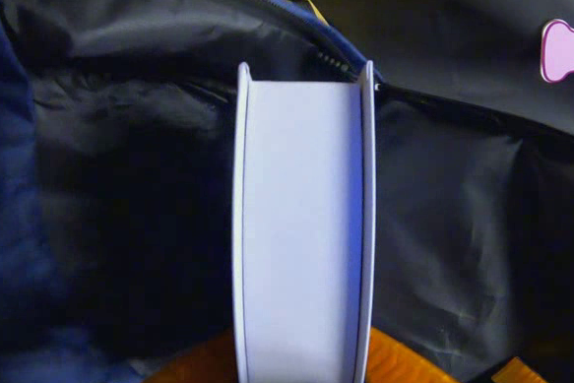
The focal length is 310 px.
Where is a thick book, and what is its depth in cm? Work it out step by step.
Pixel: (302, 230)
Endpoints: (233, 275), (371, 275)
Apparent span = 371 - 233 = 138 px
True span ≈ 4.2 cm
Distance = focal length × true span / apparent span = 310 × 4.2 / 138 = 9.4 cm
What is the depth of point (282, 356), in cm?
8.9
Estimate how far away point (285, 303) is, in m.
0.090
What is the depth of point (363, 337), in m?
0.087
